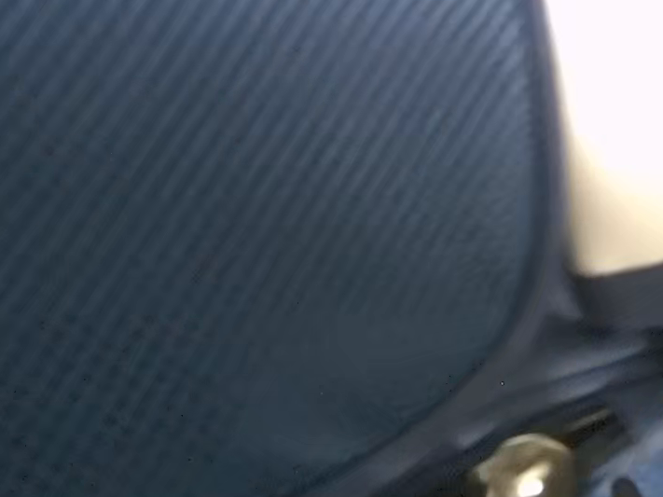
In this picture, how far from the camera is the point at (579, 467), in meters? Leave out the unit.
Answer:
0.095
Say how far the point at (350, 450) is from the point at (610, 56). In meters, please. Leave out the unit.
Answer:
0.064
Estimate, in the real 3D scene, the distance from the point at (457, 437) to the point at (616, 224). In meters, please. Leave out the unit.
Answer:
0.039
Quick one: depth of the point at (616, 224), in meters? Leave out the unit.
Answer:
0.093
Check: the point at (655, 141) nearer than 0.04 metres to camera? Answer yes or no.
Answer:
No.
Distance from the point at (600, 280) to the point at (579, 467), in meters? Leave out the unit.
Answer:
0.027
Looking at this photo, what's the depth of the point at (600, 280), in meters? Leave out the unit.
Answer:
0.095
